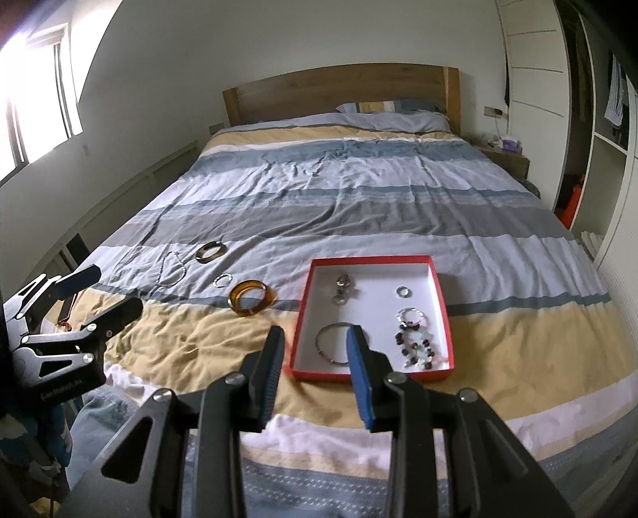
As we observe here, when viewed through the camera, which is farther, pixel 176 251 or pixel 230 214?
pixel 230 214

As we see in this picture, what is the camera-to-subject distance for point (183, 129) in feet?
5.703

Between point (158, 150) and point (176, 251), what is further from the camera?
point (158, 150)

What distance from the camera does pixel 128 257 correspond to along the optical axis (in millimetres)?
603

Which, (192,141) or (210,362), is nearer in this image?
(210,362)

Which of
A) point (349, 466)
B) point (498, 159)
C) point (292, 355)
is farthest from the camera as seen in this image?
point (498, 159)

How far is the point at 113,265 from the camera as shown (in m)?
0.587

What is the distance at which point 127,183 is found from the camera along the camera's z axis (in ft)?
4.207

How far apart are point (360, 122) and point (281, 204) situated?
1067 mm

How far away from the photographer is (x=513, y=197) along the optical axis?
0.542m

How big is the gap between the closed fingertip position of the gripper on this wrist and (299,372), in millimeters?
176

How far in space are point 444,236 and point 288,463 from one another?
0.484 metres

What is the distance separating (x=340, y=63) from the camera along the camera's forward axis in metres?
1.316

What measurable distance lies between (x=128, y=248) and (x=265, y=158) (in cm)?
78.1

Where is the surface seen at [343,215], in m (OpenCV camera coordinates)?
(0.068, -0.128, 0.584)

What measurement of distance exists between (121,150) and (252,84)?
112.5cm

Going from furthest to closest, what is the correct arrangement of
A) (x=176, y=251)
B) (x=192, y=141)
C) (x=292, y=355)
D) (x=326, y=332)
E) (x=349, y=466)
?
1. (x=192, y=141)
2. (x=176, y=251)
3. (x=326, y=332)
4. (x=292, y=355)
5. (x=349, y=466)

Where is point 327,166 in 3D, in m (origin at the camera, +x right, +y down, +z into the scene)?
(0.047, -0.392, 0.892)

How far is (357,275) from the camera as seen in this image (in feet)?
1.396

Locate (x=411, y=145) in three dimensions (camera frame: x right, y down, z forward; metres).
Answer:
(0.472, -0.603, 1.029)

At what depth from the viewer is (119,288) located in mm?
503

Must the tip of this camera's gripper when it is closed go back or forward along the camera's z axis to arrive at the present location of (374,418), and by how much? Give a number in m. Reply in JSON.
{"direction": "back", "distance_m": 0.065}

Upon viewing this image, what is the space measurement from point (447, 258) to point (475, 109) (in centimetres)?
181.1

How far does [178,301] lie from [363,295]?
363 mm

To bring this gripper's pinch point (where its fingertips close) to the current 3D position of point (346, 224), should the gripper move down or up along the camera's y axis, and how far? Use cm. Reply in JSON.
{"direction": "up", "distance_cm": 13.6}

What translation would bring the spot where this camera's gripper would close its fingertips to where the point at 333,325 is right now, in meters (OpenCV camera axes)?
(0.025, 0.050, 0.231)

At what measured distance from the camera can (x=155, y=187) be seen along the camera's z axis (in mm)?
1568
